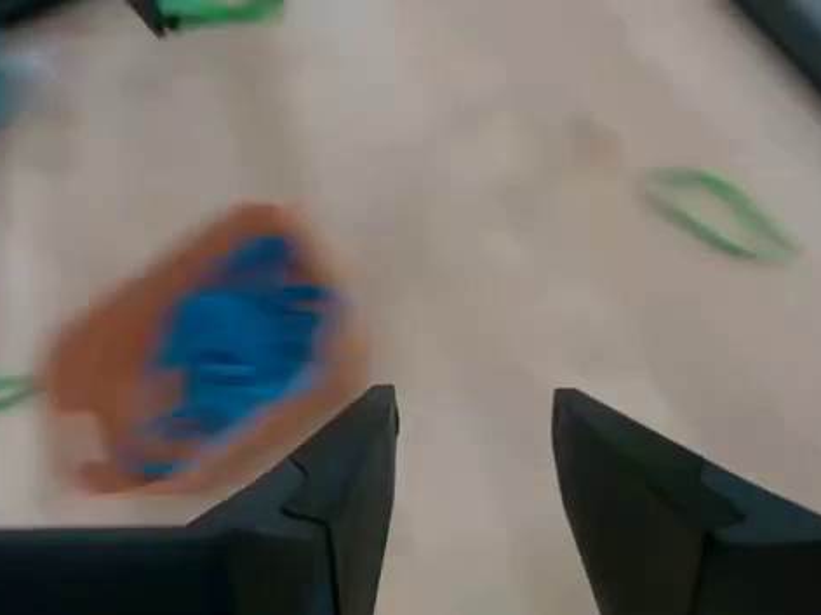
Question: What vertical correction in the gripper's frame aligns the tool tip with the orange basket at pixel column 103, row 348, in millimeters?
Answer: 71mm down

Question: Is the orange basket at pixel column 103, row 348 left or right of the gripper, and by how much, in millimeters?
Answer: 190mm to the left

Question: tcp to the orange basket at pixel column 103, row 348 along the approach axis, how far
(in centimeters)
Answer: 19.0cm

